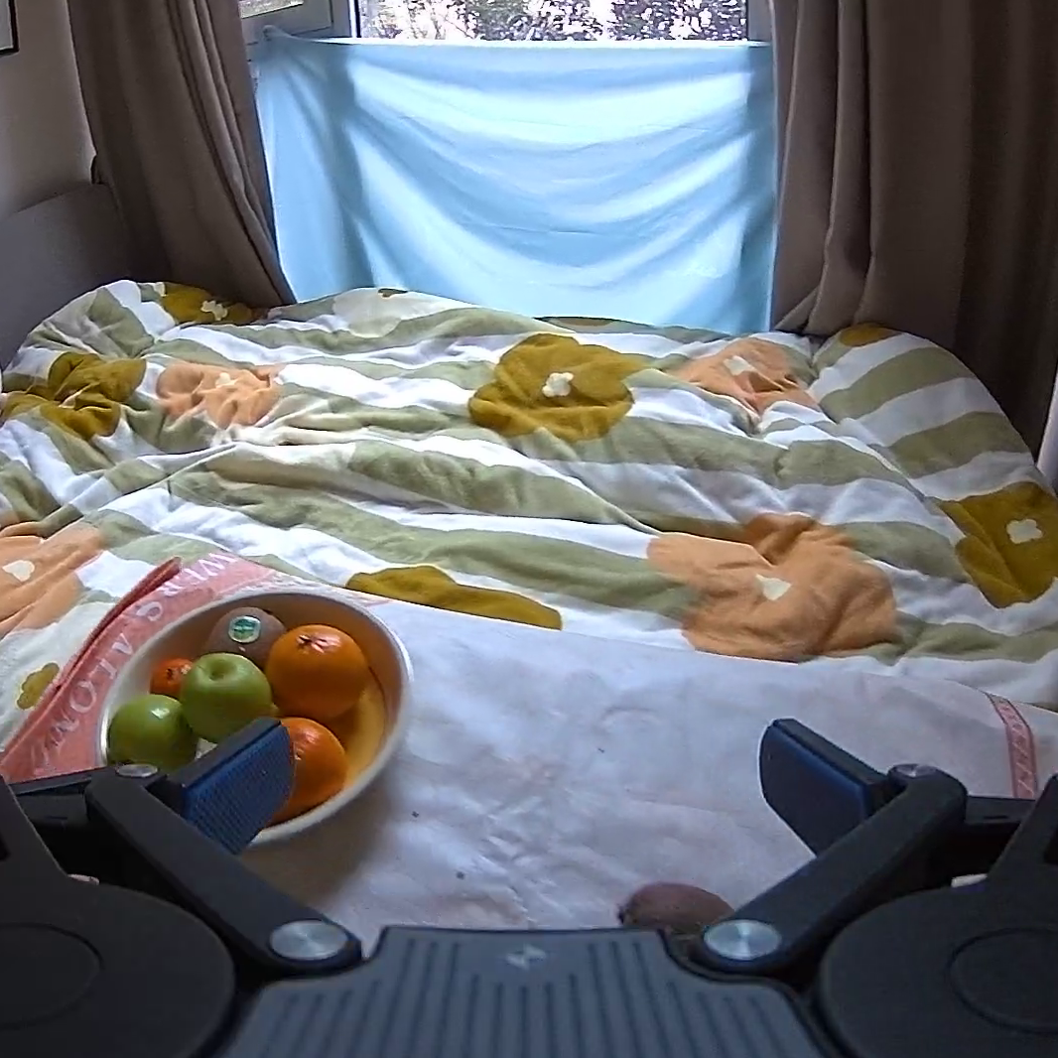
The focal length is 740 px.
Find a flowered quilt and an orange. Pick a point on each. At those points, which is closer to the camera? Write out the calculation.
Flowered quilt: pixel (773, 497), depth ≈ 88.4 cm
Orange: pixel (316, 668), depth ≈ 41.0 cm
Depths: 41.0 < 88.4
Closer: orange
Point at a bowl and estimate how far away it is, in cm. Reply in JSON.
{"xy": [371, 730], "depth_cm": 42.6}
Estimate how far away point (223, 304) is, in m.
1.56
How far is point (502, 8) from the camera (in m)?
1.26
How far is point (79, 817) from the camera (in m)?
0.08
